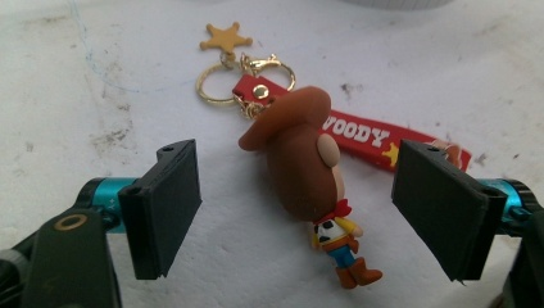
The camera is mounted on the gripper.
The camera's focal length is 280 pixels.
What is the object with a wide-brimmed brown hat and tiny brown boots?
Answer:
It is a small cowboy figure on a keychain.
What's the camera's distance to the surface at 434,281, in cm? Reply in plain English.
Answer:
Looking through the camera, the surface at 434,281 is about 10.6 centimetres away.
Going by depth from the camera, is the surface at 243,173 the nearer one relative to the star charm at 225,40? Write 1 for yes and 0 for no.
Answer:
1
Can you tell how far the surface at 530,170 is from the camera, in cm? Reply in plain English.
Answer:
Seen from the camera, the surface at 530,170 lies at a depth of 13.6 centimetres.
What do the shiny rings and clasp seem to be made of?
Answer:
Gold-coloured metal
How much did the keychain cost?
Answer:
The photo can't tell us what the keychain cost.
